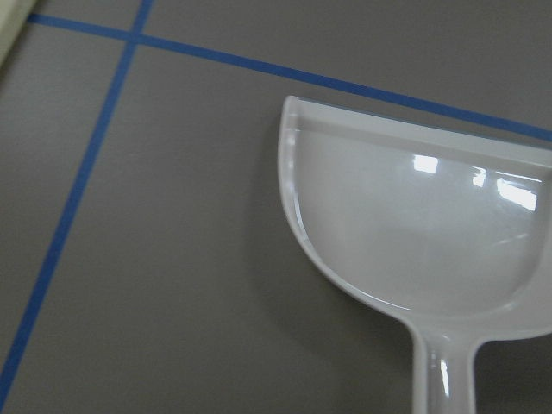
### how far away is the spot at (150, 74) from the camera in this shot
(Unit: centimeters) Reply in plain English.
34.2 cm, roughly.

### Depth estimate for the spot at (36, 174), please. (Unit: centimeters) Reply in plain English.
It's 31.6 cm away.

### Guess how far the spot at (382, 52) is from the lens. (Unit: centimeters) Reply in plain English.
Maybe 35.2 cm.

### Taking depth into account, what's the distance between the spot at (279, 51) and the spot at (150, 74)? (Unit: centimeters) Reply in plain English.
About 11.2 cm apart.

